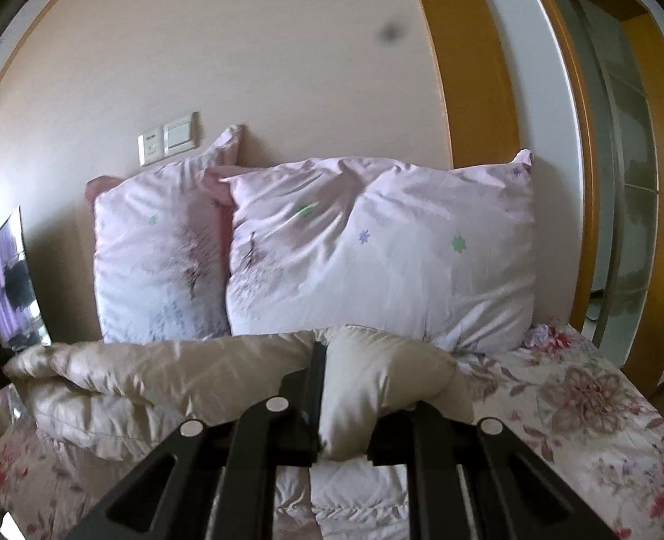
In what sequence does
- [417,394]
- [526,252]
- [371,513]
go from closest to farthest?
[417,394]
[371,513]
[526,252]

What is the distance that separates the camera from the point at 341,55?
416 mm

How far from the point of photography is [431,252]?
0.351 metres

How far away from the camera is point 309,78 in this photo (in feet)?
1.440

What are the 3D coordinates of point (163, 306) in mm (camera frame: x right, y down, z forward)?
(-316, 65, 457)

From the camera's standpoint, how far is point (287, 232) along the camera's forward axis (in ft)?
1.371

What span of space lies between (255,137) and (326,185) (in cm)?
20.7

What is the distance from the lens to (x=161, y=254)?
44.9cm

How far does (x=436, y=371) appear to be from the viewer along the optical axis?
0.260ft

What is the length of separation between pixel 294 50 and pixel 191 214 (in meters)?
0.371

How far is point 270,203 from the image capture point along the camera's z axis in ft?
1.351

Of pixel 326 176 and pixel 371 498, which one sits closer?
pixel 371 498

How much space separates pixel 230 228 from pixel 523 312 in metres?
0.526

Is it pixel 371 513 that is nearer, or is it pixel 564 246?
pixel 371 513

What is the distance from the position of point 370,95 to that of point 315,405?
1.689 feet

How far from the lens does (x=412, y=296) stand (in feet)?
1.186

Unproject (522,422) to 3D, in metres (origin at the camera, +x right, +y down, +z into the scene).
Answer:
(0.237, 0.187, 0.251)
